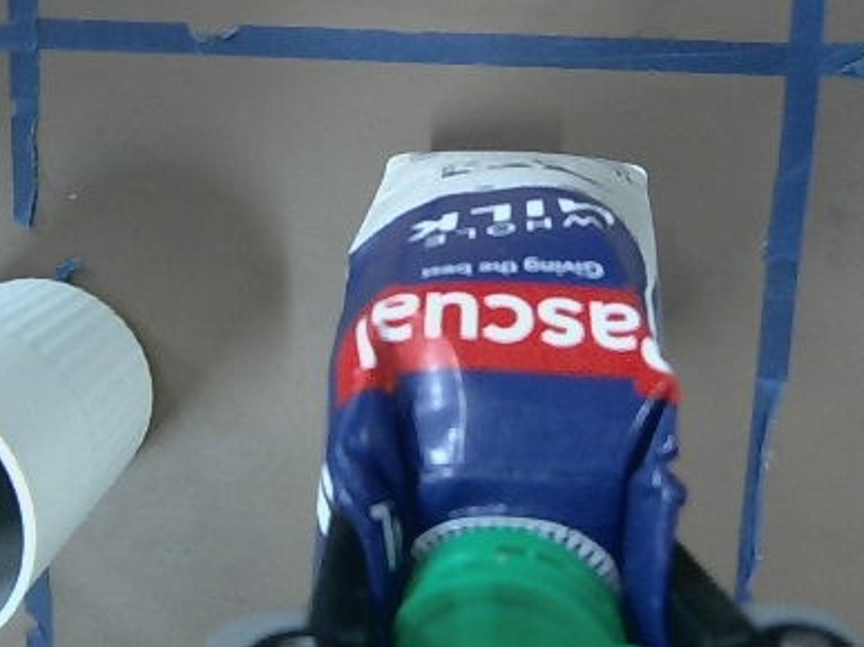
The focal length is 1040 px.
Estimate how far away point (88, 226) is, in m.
0.339
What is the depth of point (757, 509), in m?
0.333
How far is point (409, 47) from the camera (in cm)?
31.8
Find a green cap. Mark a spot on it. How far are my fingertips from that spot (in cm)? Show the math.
Where the fingertips would meet: pixel (494, 561), depth ≈ 16.0 cm
Green cap: pixel (510, 632), depth ≈ 12.5 cm
Ahead = object depth − fingertip depth = 12.5 − 16.0 = -3.5 cm
Right of the fingertips ≈ -0.1 cm
Down from the fingertips ≈ -0.4 cm
Distance = √(ahead² + right² + down²) = √((-3.5)² + (-0.1)² + (-0.4)²) = 3.5 cm
